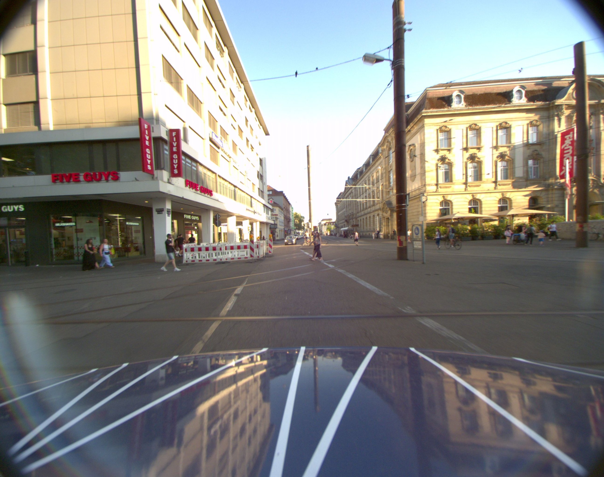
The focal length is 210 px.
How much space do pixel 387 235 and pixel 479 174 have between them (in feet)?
51.8

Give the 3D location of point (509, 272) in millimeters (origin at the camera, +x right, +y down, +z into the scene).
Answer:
(7436, 1126, 7639)

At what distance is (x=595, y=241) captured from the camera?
16.8m

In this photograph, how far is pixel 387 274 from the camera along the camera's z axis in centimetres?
799

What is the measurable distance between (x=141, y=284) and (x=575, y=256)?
19.9 meters

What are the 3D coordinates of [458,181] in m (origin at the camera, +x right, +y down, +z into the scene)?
(20.93, -7.99, 28.49)

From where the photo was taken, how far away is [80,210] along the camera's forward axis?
508 inches

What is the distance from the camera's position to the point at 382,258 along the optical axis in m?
12.4

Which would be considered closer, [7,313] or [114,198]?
[7,313]

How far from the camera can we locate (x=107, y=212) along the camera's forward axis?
1316 cm

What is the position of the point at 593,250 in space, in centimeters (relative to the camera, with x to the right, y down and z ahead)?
(1751, 55, 1277)

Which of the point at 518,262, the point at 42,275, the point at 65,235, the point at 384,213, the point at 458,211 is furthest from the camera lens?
the point at 384,213

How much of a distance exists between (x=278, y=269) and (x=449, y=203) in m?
29.2

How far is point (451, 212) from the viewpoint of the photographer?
95.1ft

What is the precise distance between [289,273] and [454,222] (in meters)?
29.0

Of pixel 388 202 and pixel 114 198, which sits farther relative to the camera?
pixel 388 202

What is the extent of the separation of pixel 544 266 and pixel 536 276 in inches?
99.3

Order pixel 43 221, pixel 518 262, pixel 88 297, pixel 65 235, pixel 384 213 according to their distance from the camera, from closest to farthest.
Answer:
pixel 88 297 < pixel 518 262 < pixel 43 221 < pixel 65 235 < pixel 384 213

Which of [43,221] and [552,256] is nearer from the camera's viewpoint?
[552,256]

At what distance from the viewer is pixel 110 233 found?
2557cm

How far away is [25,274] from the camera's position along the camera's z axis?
36.0ft

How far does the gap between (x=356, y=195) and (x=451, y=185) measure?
40.4 m

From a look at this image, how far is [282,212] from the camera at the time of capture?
6929cm
